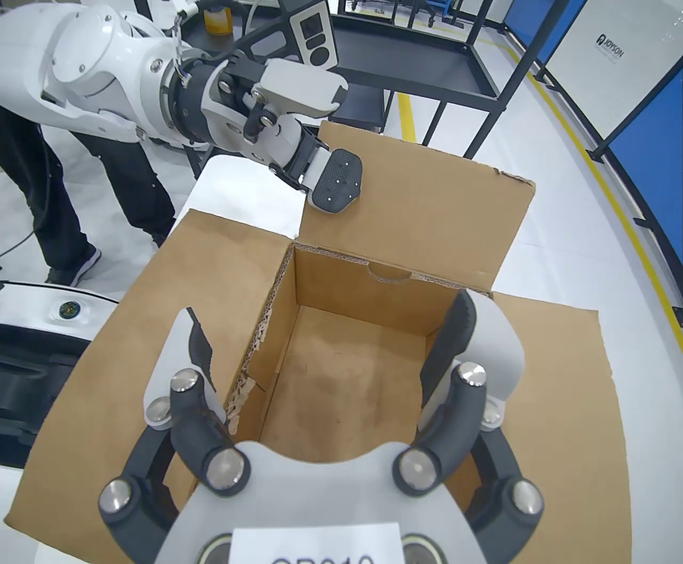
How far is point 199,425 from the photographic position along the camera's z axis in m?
0.07

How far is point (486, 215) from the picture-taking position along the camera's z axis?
0.845 feet

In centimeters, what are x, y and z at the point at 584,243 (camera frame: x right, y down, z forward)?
(154.0, -26.1, 147.2)

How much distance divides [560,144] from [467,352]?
9.354 ft

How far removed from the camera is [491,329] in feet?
0.25

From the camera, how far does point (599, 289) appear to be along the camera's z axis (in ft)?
4.38

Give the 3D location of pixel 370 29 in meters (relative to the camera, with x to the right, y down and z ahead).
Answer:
(0.102, -0.699, 0.644)

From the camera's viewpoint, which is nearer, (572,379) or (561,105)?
(572,379)

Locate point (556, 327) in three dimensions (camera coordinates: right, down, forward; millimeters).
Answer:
(239, 44, 263)

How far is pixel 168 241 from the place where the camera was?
0.26 metres

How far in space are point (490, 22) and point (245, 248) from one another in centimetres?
444.2

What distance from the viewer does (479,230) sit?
0.26 meters

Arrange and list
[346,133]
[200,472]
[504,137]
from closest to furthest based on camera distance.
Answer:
1. [200,472]
2. [346,133]
3. [504,137]

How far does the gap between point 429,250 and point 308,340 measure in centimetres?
21.7

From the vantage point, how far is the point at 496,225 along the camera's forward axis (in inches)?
10.25

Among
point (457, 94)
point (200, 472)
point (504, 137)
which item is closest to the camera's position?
point (200, 472)

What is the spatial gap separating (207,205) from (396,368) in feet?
1.43

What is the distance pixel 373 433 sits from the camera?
34.1cm

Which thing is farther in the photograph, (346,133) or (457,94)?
(457,94)

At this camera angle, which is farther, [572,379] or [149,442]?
[572,379]

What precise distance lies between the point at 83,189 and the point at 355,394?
5.134 ft

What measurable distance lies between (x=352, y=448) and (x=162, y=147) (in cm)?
163.1

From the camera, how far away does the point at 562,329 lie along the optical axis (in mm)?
262
